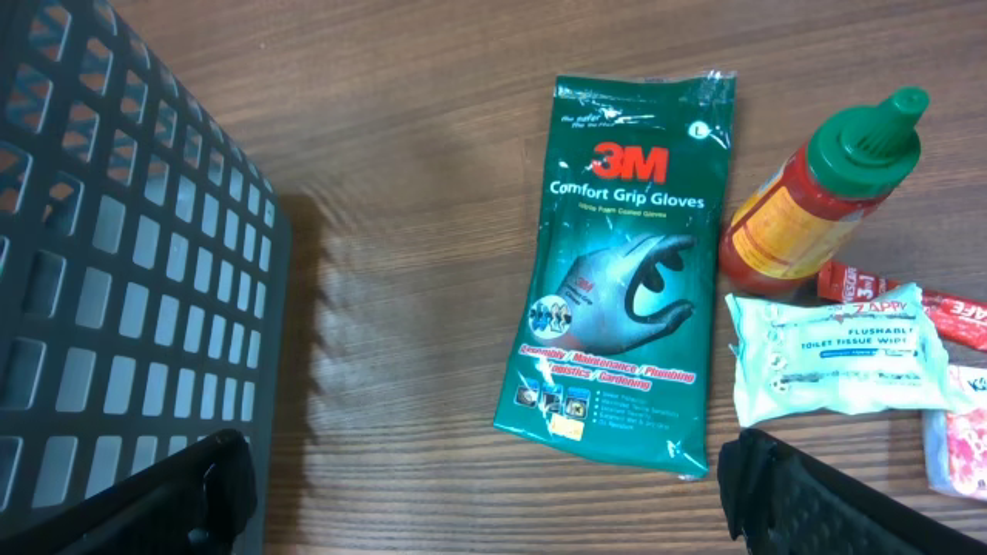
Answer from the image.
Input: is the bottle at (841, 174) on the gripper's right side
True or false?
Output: True
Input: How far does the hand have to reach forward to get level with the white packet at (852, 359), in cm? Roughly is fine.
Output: 17 cm
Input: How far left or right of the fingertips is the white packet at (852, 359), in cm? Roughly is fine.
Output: Right by 21 cm
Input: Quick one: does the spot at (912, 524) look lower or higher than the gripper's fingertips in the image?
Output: Lower
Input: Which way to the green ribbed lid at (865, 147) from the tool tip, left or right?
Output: Right
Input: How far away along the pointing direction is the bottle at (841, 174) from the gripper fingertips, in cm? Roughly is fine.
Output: 14 cm
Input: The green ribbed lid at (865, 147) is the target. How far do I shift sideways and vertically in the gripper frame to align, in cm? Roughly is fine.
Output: Right by 16 cm, then up by 3 cm
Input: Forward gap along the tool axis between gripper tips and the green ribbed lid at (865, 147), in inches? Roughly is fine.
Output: 6 in
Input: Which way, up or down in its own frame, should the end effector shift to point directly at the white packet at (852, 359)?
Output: Down
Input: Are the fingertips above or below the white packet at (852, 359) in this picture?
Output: Below
